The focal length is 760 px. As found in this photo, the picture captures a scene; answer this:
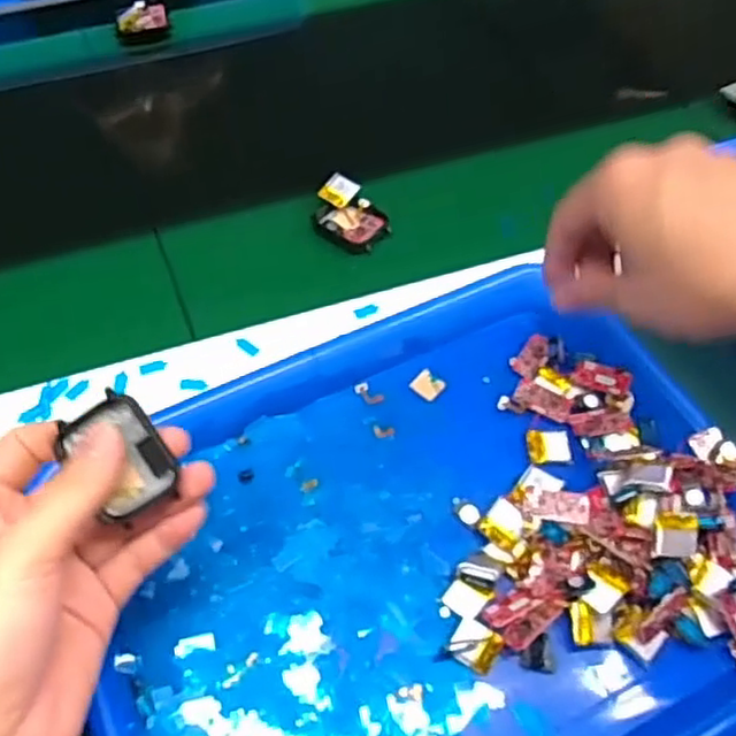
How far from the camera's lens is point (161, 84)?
0.879m

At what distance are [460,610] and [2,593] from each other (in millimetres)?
212

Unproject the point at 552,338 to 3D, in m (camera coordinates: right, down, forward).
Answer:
(0.103, -0.016, 0.449)

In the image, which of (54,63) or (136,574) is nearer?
(136,574)

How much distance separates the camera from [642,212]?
313 mm

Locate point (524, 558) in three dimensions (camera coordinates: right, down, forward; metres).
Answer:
(0.075, 0.094, 0.382)

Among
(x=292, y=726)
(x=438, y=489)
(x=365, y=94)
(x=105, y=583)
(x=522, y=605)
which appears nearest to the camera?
(x=105, y=583)

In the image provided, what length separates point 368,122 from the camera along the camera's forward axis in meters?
1.018

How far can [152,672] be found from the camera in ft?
1.097

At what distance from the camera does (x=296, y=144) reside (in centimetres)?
104.7

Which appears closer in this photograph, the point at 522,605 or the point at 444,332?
the point at 522,605

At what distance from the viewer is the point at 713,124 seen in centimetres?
59.2

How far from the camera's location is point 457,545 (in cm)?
38.5

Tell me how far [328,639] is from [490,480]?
0.119 m

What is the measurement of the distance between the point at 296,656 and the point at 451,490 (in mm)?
117

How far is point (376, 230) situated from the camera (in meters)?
0.499

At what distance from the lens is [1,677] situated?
0.223 meters

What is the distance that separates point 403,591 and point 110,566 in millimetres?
146

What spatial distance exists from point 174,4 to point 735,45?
0.670 metres

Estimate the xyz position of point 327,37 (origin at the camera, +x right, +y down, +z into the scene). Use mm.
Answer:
(-56, -417, 966)

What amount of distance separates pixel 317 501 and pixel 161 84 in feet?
2.203

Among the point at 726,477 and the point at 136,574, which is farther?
the point at 726,477

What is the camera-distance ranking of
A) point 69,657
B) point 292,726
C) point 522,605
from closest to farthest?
point 69,657 → point 292,726 → point 522,605
